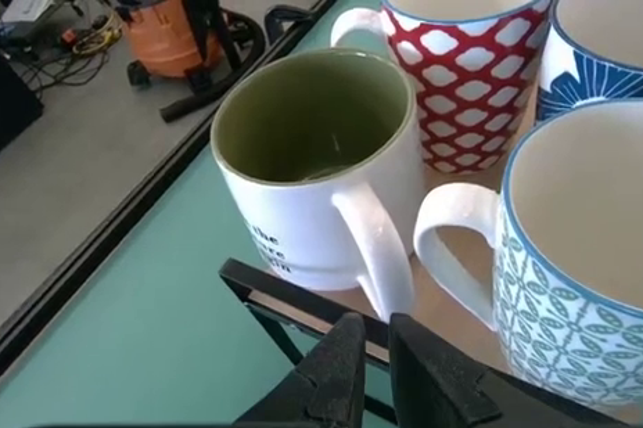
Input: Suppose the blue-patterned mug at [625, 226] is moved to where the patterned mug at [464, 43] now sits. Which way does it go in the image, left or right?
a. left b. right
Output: a
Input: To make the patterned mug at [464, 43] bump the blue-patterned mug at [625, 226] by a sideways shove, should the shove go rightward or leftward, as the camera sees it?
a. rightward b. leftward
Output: a
